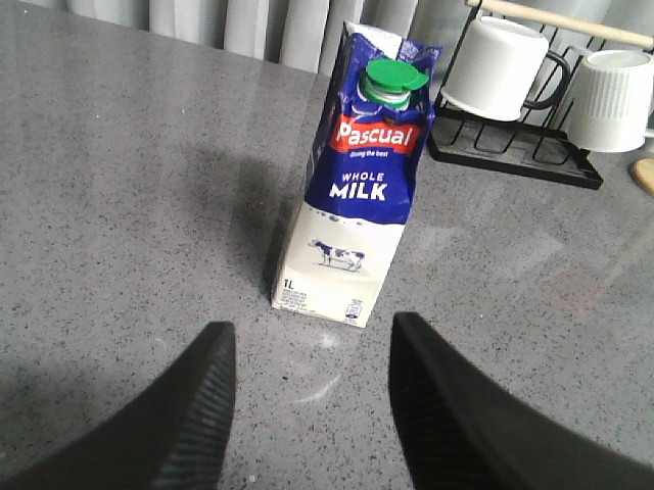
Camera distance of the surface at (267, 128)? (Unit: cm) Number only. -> 59.2
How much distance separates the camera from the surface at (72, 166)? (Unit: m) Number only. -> 0.456
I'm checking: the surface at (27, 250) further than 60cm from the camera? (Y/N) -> N
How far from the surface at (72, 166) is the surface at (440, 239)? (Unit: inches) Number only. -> 13.9
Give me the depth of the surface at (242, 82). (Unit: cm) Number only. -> 66.7
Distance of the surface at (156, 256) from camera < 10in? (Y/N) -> N
